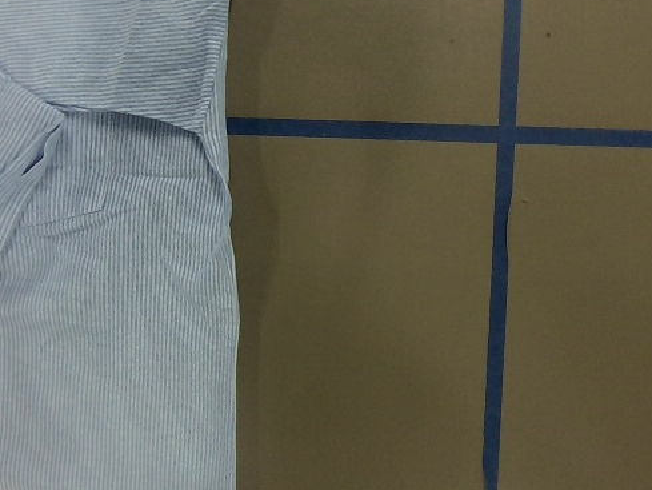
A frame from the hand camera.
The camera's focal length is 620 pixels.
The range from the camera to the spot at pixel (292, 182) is 355 millimetres.
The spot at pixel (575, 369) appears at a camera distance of 356 millimetres.
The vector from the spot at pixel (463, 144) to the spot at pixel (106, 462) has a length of 278 millimetres.
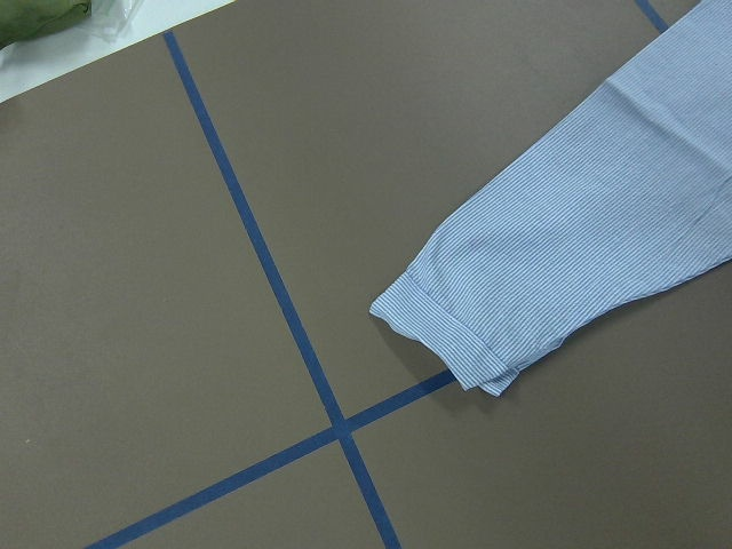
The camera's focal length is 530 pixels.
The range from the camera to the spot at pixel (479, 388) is 391 millimetres.
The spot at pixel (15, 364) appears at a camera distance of 417 millimetres.
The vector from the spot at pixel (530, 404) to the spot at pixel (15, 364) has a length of 397 millimetres.
